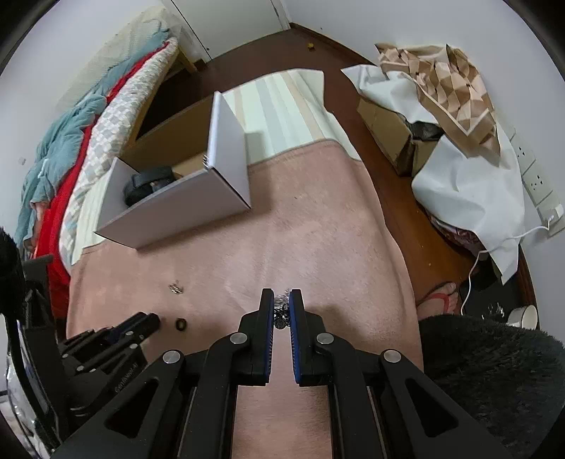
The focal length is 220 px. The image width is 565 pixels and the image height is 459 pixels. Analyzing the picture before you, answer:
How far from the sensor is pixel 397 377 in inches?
2.01

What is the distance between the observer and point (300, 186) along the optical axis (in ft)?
0.662

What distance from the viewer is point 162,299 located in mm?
209

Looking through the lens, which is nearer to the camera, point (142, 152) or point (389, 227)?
point (142, 152)

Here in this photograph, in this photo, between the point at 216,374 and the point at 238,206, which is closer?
the point at 216,374

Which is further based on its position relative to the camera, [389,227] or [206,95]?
[206,95]

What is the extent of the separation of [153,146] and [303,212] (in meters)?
0.218

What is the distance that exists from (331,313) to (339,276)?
0.098ft

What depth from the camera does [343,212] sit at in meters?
0.181

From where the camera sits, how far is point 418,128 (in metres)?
0.463

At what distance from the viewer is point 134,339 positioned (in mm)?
145

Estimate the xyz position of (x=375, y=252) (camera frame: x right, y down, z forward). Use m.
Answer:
(0.076, 0.010, 0.163)

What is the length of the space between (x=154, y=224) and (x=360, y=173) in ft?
0.754

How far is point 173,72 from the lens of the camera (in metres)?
1.540

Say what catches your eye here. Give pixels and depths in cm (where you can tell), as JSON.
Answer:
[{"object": "striped cloth", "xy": [282, 103], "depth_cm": 25.5}, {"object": "silver chain", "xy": [281, 312]}, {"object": "sandal", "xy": [445, 298], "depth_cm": 43.8}, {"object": "wall socket strip", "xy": [537, 190]}]

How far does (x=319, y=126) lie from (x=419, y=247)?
0.502 m

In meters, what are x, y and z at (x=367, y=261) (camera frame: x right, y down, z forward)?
(0.068, 0.017, 0.162)

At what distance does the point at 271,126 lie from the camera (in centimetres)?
24.4
